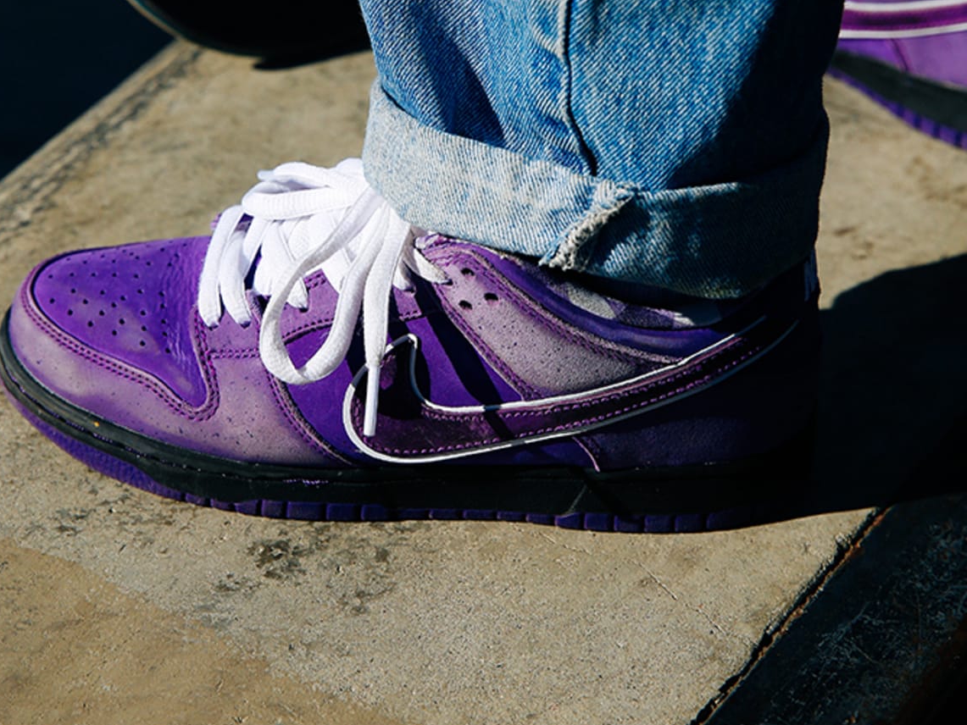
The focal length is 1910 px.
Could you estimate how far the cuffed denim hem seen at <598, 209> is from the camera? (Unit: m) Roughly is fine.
0.58 m
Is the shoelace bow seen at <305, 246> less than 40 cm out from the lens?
nope
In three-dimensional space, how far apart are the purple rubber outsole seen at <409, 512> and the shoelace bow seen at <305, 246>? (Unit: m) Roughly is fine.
0.10 m
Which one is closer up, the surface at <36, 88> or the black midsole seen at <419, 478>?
the black midsole seen at <419, 478>
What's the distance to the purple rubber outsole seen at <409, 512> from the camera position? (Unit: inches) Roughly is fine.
26 in
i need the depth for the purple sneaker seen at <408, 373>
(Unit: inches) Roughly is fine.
25 in
